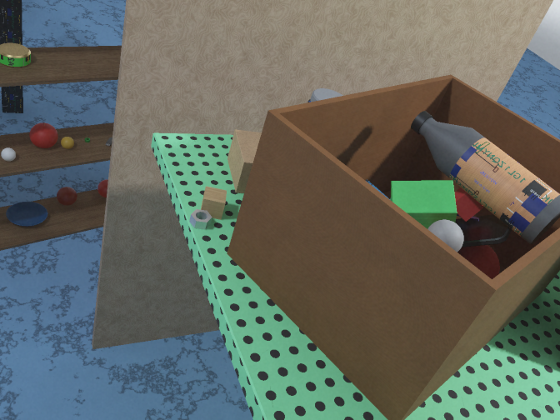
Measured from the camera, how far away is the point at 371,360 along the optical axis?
0.592 metres

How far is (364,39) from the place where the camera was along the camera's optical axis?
4.057 ft

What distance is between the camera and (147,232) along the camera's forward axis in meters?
1.376

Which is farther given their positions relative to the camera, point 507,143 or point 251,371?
point 507,143

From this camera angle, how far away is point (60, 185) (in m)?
2.101

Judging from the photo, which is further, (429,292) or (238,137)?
(238,137)

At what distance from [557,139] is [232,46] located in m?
0.648

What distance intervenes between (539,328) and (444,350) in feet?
1.142

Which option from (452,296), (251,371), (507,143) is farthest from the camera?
(507,143)

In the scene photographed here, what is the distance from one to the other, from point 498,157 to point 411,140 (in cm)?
23.4

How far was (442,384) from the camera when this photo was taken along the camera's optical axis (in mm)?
653

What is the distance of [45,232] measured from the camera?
1.880 metres

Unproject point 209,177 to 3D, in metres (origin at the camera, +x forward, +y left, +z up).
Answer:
(0.857, 0.110, 0.050)

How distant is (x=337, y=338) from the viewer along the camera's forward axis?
0.622m

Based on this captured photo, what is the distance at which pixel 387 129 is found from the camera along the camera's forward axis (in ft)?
2.666

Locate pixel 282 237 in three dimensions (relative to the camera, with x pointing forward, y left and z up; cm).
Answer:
(64.3, -0.3, -3.2)

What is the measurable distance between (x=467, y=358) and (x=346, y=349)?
17.2cm

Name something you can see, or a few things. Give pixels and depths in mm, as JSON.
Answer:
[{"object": "bottle", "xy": [492, 177], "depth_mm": 666}, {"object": "block", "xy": [466, 204], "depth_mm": 728}, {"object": "nut", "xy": [200, 219], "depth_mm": 753}, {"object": "cube", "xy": [214, 202], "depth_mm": 766}]
